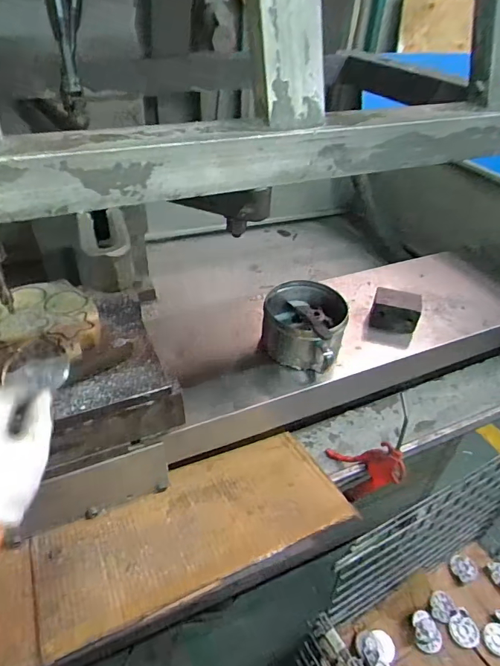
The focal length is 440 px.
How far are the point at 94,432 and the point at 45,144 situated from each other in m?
0.33

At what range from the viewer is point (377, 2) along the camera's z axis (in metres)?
1.34

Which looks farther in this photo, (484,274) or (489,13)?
(484,274)

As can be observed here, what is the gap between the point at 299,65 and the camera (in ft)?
1.09

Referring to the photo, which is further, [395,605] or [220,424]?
[395,605]

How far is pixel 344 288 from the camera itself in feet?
2.87

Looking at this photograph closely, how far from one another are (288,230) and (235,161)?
1000mm

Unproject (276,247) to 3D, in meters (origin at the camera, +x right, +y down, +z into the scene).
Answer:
(0.074, -0.240, 1.238)

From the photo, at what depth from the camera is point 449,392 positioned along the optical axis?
83.6cm

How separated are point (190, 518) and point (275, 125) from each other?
488 millimetres

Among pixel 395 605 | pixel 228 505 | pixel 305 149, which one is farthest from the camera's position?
pixel 395 605

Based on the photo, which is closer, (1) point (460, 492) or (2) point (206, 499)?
(2) point (206, 499)

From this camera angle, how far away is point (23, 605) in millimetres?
499

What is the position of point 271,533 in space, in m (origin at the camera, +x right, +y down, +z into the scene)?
(0.028, 0.258, 0.567)

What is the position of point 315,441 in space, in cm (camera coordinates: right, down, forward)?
(11.1, 18.4, 74.9)

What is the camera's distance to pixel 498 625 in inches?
42.77

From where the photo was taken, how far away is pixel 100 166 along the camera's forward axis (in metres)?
0.28

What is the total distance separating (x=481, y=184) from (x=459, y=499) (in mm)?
697

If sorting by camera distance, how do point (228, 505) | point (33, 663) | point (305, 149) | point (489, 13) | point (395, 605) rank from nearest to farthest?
point (305, 149), point (489, 13), point (33, 663), point (228, 505), point (395, 605)

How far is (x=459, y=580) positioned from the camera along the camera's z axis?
45.78 inches

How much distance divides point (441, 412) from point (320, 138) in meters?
0.63

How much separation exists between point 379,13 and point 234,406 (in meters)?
1.39

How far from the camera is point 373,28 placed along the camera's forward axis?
4.610 ft
